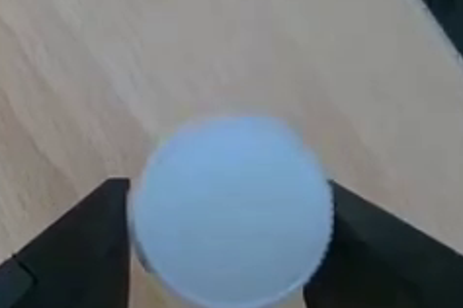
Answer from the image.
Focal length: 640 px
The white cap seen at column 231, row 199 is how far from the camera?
It's 8.1 cm away.
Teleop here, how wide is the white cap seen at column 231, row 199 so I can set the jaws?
Somewhere near 2.5 cm.
